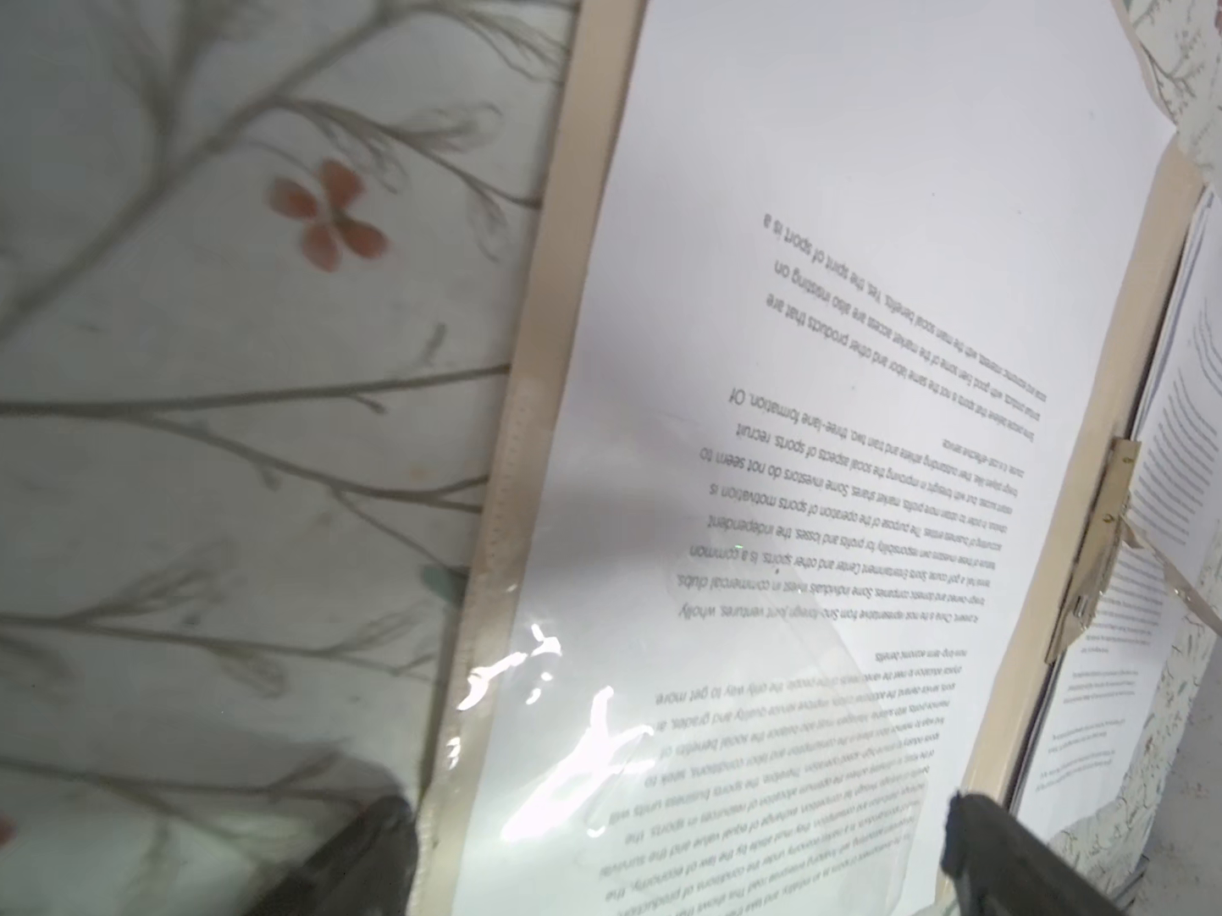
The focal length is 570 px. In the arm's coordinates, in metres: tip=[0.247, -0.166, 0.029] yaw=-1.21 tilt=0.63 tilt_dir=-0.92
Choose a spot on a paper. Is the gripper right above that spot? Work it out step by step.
Paper: pixel (880, 181)
Where the gripper would land: (601, 731)
Gap right in the image ≈ 0.077 m
Gap up in the image ≈ 0.104 m
Image right, in the arm's axes = (cos(yaw), sin(yaw)) = (cos(-1.21), sin(-1.21)) = (0.353, -0.936)
Image up, in the arm's axes = (-sin(yaw), cos(yaw)) = (0.936, 0.353)
Move = gap right × image right + gap up × image up = 0.077 × (0.353, -0.936) + 0.104 × (0.936, 0.353) = (0.125, -0.035) m
New position = tip + move = (0.247, -0.166) + (0.125, -0.035) = (0.372, -0.201) m
Distance to move = √(0.125² + (-0.035)²) = 0.130 m
Lined up (within 0.02 m)? 0.130 ≥ 0.02, so no
